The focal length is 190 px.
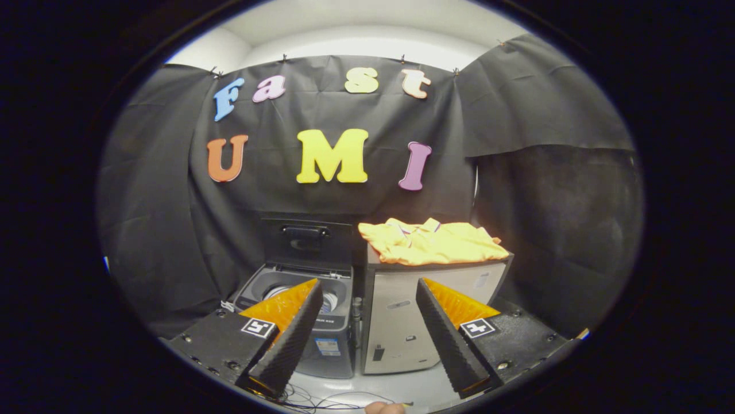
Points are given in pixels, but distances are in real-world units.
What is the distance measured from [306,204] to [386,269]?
0.694 meters

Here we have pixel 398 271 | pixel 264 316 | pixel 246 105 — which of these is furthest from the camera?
pixel 246 105

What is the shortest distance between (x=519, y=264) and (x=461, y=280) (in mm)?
511

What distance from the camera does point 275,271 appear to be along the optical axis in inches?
24.44

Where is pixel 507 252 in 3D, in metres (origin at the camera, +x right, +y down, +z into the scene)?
(0.342, 0.125, 0.362)

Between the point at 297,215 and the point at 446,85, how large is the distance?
1.269 meters

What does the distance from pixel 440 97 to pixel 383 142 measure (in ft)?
1.672

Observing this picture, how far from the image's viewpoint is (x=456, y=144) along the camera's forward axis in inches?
34.73

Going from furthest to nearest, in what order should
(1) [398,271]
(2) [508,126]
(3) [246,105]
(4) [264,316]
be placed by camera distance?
(3) [246,105], (2) [508,126], (1) [398,271], (4) [264,316]

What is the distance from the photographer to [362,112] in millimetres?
840

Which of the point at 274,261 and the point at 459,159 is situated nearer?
the point at 274,261

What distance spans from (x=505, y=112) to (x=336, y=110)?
831 millimetres

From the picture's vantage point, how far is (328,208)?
932mm

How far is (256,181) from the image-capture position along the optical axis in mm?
865

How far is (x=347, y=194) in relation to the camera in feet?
3.038

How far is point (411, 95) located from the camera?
0.845 m

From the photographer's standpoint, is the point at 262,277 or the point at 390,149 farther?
the point at 390,149

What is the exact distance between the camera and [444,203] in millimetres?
955

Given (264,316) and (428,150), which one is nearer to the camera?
(264,316)

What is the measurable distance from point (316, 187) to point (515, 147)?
3.154 feet

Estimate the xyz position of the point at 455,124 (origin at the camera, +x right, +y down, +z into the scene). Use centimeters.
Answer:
(46.6, -55.0, 86.7)

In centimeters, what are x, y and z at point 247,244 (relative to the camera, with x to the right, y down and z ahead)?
(-78.4, 24.9, 94.3)

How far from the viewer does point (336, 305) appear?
0.528 meters
